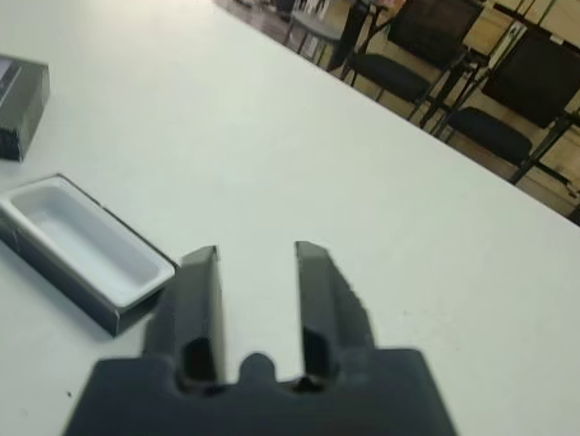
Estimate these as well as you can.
**What's the camera's distance to the point at (437, 56)? I need it in metres. Number only.**
2.392

**Find the real distance, not the image one, between the point at (570, 1) and the box at (80, 241). I need it in metres. Number only.**
2.793

**When you look at this photo, can you tell me which of the two, the point at (356, 61) or the box at (80, 241), is positioned farther away from the camera that took it?**
point at (356, 61)

**Tell me how far into the scene the point at (490, 190) sits, measured from the camera. I need it in metres. Number only.**
0.541

**Does the point at (385, 341) appear deeper in the image than the point at (51, 129)?**
No

**From the viewpoint of this shot, is the point at (570, 1) under 1 meter away?**
No

**distance the point at (437, 56) and the point at (463, 325)
I need it in metres. Number only.**
2.427

